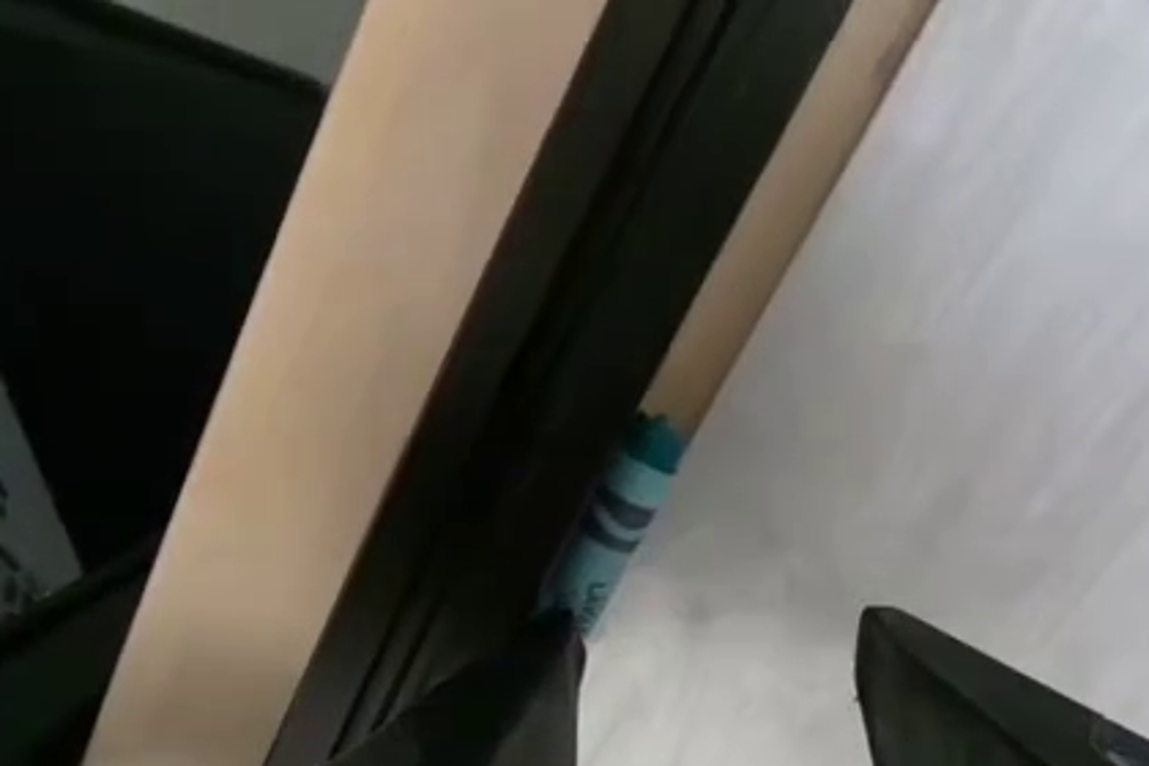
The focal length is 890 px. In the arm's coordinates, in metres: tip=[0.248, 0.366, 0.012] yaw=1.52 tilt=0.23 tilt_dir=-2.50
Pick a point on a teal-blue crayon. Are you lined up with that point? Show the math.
Teal-blue crayon: at (614, 518)
Spot straight below the gripper: (720, 633)
Error right in the image ≈ -0.012 m
Error up in the image ≈ 0.017 m
Image right, in the arm's axes = (cos(yaw), sin(yaw)) = (cos(1.52), sin(1.52)) = (0.051, 0.999)
Image up, in the arm's axes = (-sin(yaw), cos(yaw)) = (-0.999, 0.051)
Move = error right × image right + error up × image up = -0.012 × (0.051, 0.999) + 0.017 × (-0.999, 0.051) = (-0.018, -0.011) m
Goal = tip + move = (0.248, 0.366) + (-0.018, -0.011) = (0.230, 0.355) m
Length of the move = √((-0.018)² + (-0.011)²) = 0.021 m
Lined up (within 0.02 m)? 0.021 ≥ 0.02, so no
